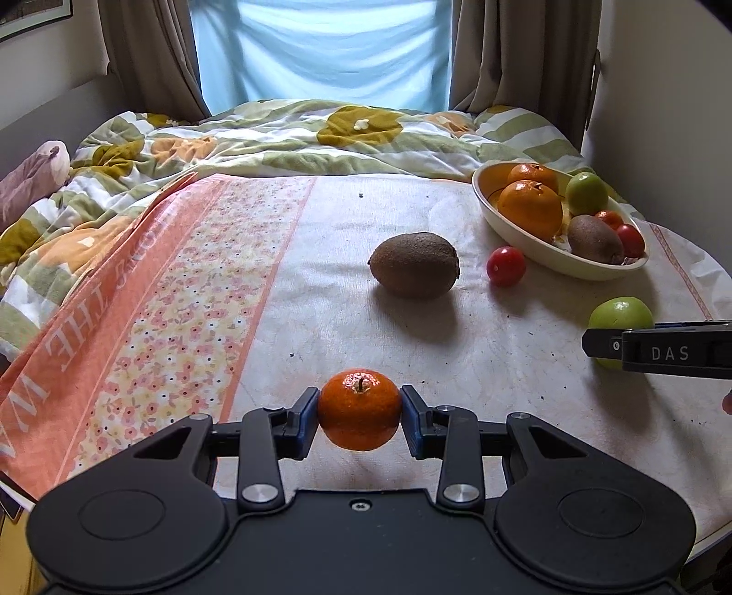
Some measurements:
Input: Give the position of the kiwi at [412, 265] in the camera frame (x right, y down, z forward), in inches.
Output: [1.3, -1.4, 8.8]
